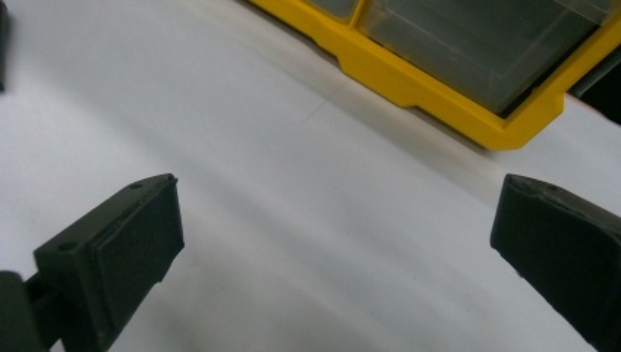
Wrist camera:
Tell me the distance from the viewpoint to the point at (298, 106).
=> 0.19 m
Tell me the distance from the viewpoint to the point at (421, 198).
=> 0.17 m
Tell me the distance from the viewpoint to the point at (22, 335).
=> 0.04 m
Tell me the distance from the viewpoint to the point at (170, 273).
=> 0.11 m
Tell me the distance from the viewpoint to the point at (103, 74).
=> 0.16 m
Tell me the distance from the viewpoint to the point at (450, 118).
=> 0.21 m
